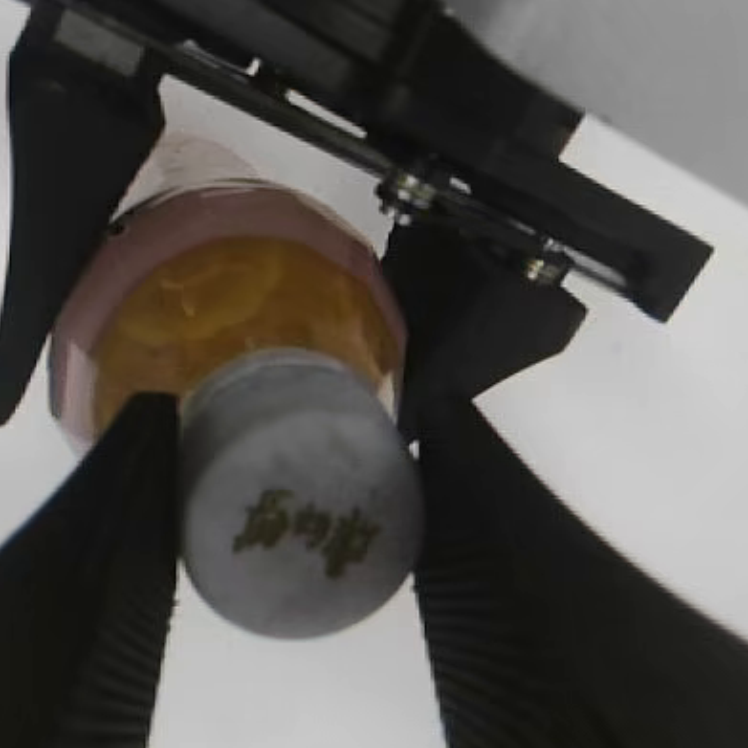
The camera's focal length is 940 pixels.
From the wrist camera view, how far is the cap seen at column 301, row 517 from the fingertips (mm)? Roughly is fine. 13
